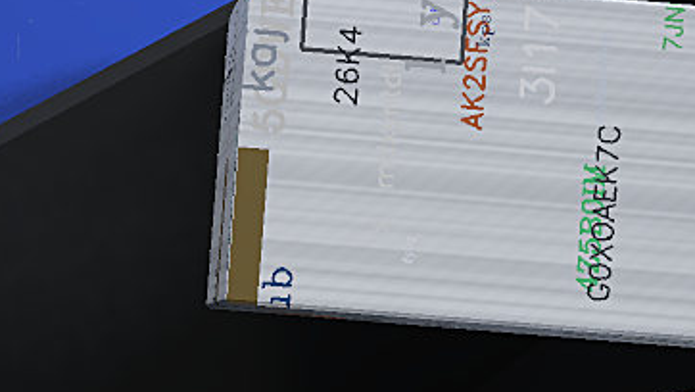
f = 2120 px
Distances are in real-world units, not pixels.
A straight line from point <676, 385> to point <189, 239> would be 8 inches long.
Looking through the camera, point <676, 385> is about 25 inches away.
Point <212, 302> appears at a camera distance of 18 inches.
